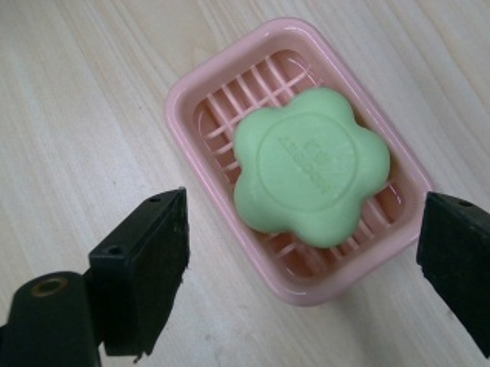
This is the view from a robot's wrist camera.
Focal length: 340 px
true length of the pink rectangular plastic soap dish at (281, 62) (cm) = 11.9
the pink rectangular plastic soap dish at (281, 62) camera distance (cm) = 17.1
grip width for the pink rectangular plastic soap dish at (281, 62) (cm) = 8.4
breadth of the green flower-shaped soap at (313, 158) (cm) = 6.1
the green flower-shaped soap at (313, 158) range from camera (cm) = 12.8
